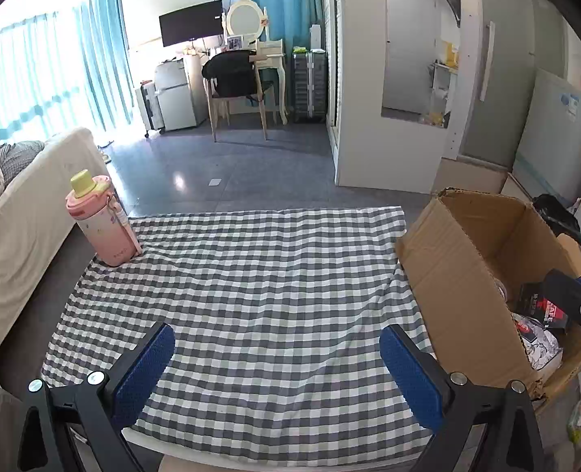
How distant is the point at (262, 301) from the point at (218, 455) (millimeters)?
That's roughly 194 millimeters.
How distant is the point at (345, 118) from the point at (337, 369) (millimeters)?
That's roughly 1165 millimeters.
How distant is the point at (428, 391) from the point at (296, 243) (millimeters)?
That's roughly 316 millimeters.
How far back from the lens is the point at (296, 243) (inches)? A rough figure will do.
About 15 inches.
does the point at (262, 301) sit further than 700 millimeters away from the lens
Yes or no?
no
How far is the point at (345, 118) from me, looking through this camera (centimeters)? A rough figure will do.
Looks like 112 centimeters.
